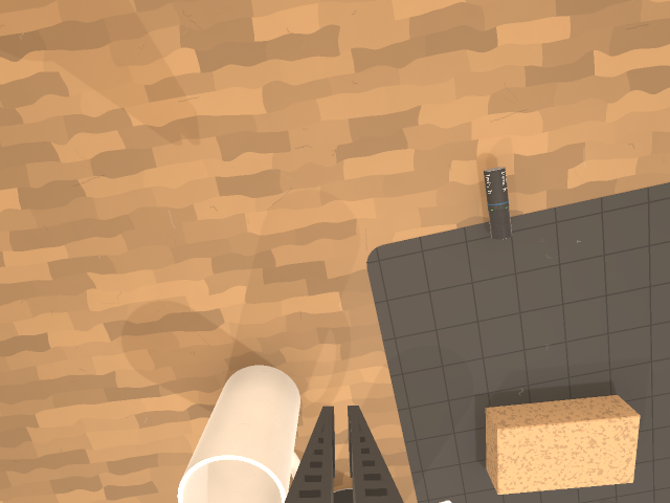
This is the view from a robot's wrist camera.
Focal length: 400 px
Give me the difference in range between pixel (455, 289) and the mug near (247, 435), the first being farther. Tell me briefly.

About 5.9 cm.

I need the actual distance from the battery near (497, 202) to the mug near (247, 435), not the on-screen one. Tell me briefly.

~22.8 cm

Can you tell how far the battery near (497, 202) is from the camera? Tell me briefly.

Close to 27.9 cm.

Estimate how far from the lens the box near (561, 444) is. Answer in a sentence.

It's 31.6 cm away.

Distance from camera to pixel (334, 223): does it exceed 20 cm? (Y/N)

Y

